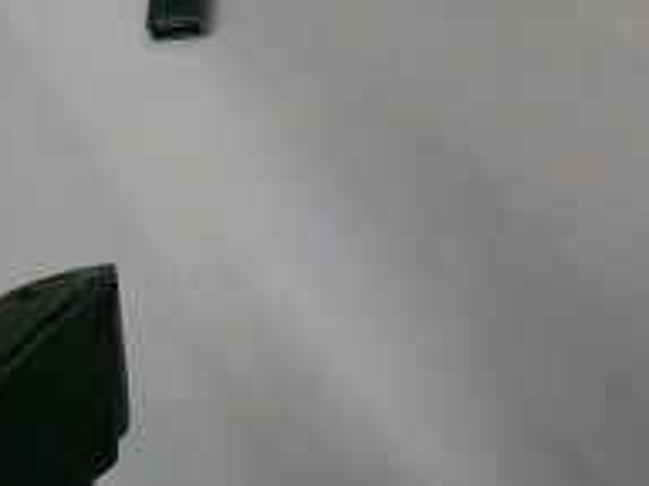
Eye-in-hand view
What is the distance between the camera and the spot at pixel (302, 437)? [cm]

14.2 cm.

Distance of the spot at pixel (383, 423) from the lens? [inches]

5.6 in.

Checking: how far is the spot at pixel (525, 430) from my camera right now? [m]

0.138 m.

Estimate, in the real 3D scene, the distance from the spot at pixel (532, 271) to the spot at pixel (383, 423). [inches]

1.8 in.

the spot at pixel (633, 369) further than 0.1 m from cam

Yes.

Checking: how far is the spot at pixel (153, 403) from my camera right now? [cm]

14.8 cm.

